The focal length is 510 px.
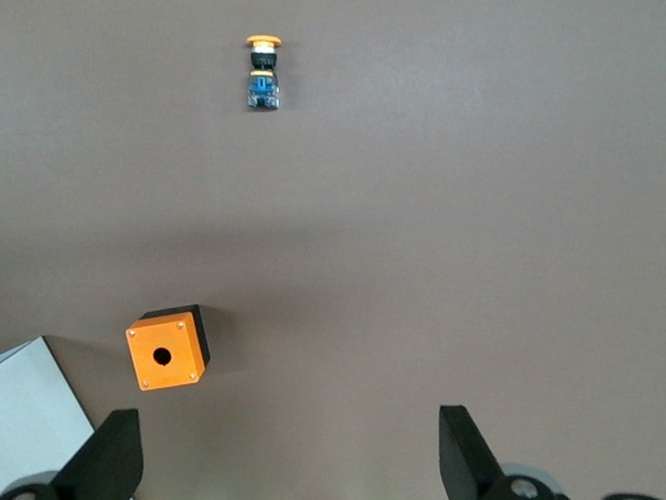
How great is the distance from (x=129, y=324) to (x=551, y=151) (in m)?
0.563

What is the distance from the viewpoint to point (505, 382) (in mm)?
665

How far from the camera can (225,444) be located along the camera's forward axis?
0.687 metres

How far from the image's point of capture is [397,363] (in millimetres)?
660

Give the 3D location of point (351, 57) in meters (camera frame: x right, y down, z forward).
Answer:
(0.021, -0.223, 0.579)

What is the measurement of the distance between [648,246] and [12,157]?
2.574ft

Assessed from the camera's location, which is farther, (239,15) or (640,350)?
(640,350)

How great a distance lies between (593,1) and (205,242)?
531mm

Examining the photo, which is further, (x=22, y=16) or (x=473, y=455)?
(x=22, y=16)

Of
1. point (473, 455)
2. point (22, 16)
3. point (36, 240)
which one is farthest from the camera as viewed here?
point (36, 240)

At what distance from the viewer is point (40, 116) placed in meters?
0.594

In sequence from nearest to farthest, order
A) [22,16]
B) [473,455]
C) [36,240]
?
[473,455]
[22,16]
[36,240]

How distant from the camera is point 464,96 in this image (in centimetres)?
58.8

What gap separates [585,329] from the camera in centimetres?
64.8

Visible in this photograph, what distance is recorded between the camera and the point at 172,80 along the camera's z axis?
0.585 meters

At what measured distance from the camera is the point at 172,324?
58.7 cm

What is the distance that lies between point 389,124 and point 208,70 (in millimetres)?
221

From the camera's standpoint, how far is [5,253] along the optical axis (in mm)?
629

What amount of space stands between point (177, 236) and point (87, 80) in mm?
211

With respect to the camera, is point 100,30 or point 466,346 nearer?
point 100,30

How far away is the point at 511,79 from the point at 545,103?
49 mm

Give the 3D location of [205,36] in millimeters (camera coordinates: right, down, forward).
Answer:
(-147, -247, 574)

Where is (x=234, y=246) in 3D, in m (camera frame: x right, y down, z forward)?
(-0.122, -0.004, 0.628)
